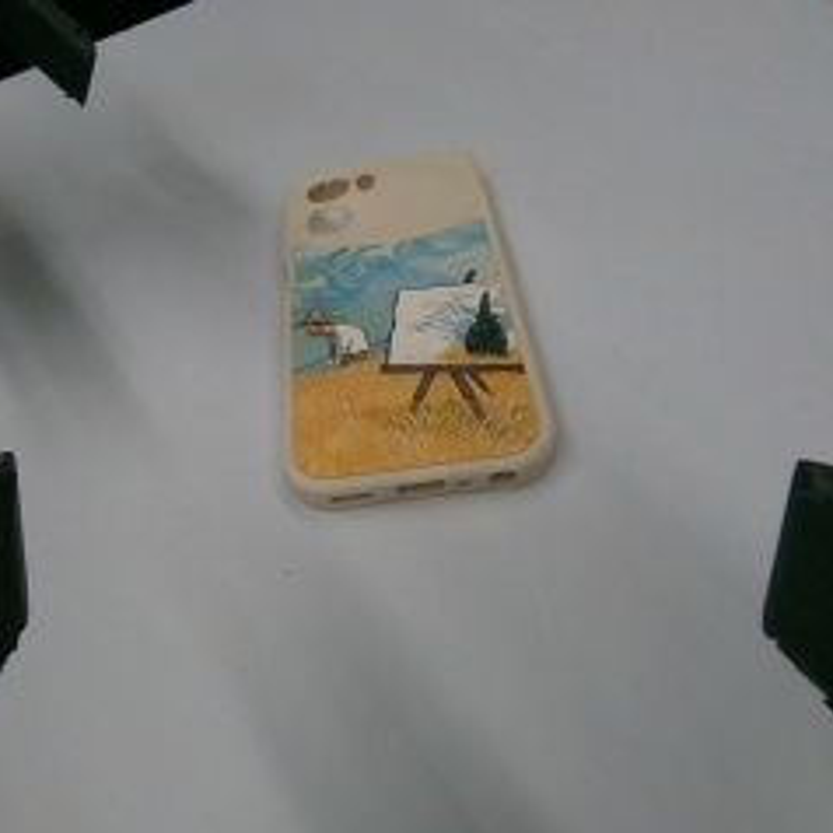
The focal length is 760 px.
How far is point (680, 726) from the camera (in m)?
0.170
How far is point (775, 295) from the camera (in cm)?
24.2
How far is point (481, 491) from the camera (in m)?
0.219
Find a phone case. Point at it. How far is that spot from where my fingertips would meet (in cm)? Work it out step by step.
Where the fingertips would meet: at (377, 463), depth ≈ 11.2 cm
Phone case: at (414, 393), depth ≈ 23.3 cm
Forward = object depth - fingertip depth = 23.3 - 11.2 = 12.1 cm
Right of the fingertips ≈ 2.1 cm
Down from the fingertips ≈ -1.4 cm
Straight-line distance = √(forward² + right² + down²) = √(12.1² + 2.1² + (-1.4)²) = 12.4 cm
